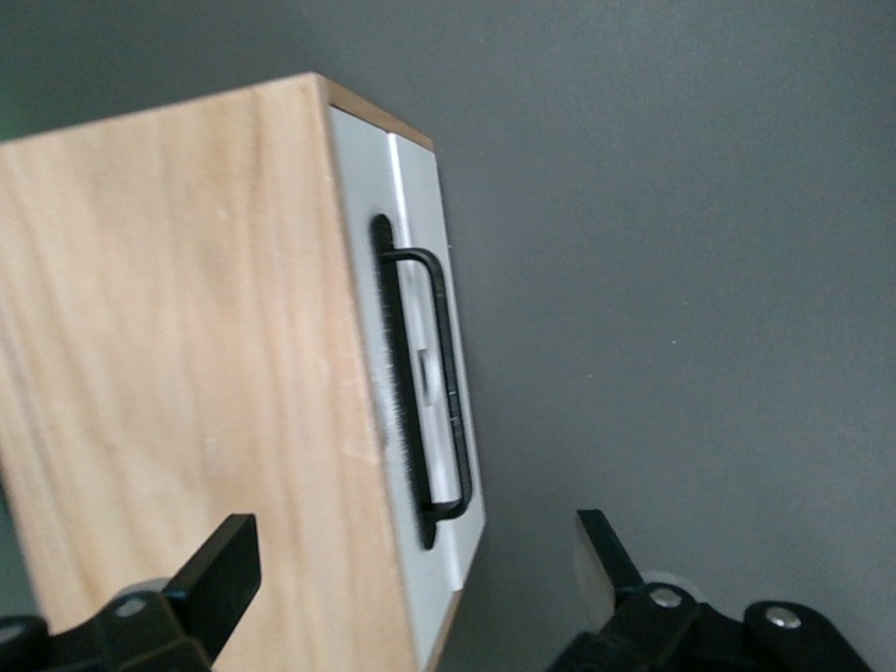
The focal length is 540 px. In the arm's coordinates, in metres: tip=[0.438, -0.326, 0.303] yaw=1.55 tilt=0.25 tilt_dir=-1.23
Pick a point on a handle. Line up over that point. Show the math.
Handle: pixel (451, 381)
Spot straight below the gripper: (524, 351)
Gap right in the image: about -0.025 m
Gap up in the image: about 0.013 m, after correcting for the viewing angle (in raw pixels, the point is below the landing spot)
Image right, in the arm's axes = (cos(yaw), sin(yaw)) = (cos(1.55), sin(1.55)) = (0.021, 1.000)
Image up, in the arm's axes = (-sin(yaw), cos(yaw)) = (-1.000, 0.021)
Move = gap right * image right + gap up * image up = -0.025 * (0.021, 1.000) + 0.013 * (-1.000, 0.021) = (-0.014, -0.025) m
Goal = tip + move = (0.438, -0.326) + (-0.014, -0.025) = (0.424, -0.351) m
Distance to move = sqrt((-0.014)^2 + (-0.025)^2) = 0.029 m
Lined up already (within 0.02 m)? 0.029 >= 0.02, so no
